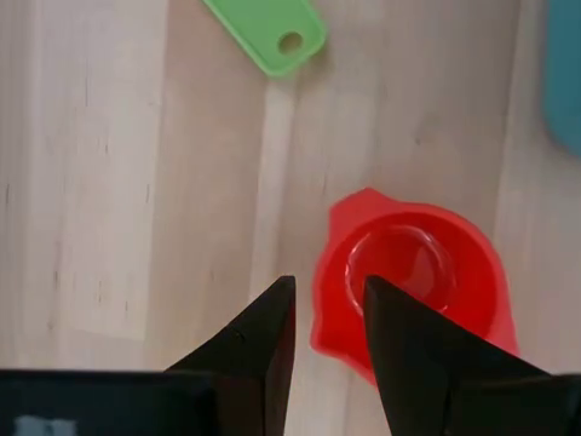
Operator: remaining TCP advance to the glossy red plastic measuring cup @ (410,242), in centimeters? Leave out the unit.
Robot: 4.1
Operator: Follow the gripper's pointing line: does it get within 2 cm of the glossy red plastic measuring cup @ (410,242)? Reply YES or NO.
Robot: NO
